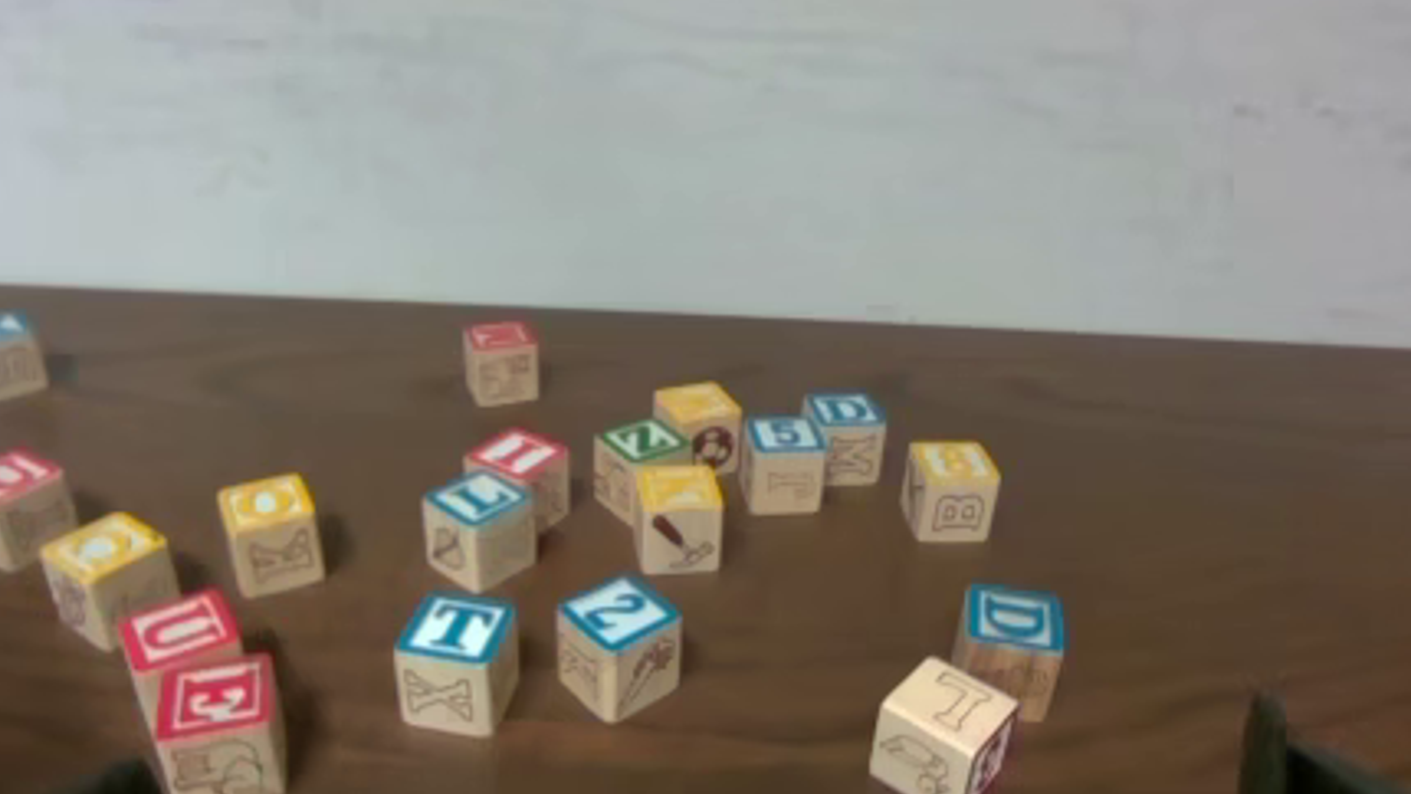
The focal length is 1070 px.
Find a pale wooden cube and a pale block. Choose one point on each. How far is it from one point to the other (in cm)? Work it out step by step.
Pale wooden cube: at (946, 720), depth ≈ 30.5 cm
Pale block: at (457, 651), depth ≈ 31.8 cm
Difference across the image ≈ 14.4 cm
Depth difference = 31.8 − 30.5 = 1.3 cm
Distance = √(difference across the image² + depth difference²) = √(14.4² + 1.3²) = 14.5 cm
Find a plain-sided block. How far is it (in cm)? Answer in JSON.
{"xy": [11, 500], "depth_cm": 37.7}
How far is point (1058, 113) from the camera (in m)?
0.573
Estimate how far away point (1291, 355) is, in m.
0.617
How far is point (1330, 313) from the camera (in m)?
0.635
